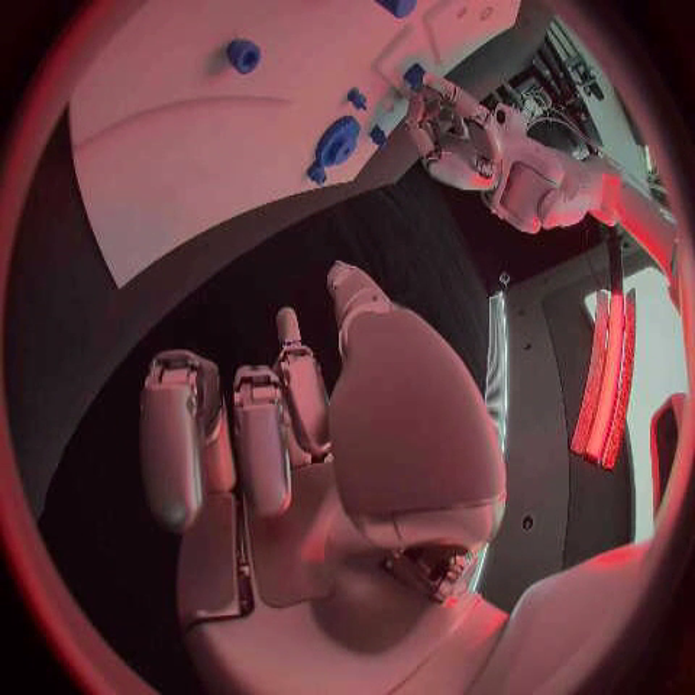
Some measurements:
the point at <281, 217> camera distance: 27.5 centimeters.
the point at <335, 133>–the point at <191, 255> distance: 18.6 centimeters.
distance from the point at <288, 219> to the point at <255, 170>: 16.6 centimeters.
viewer distance to the point at <255, 170>: 14.0 centimeters.
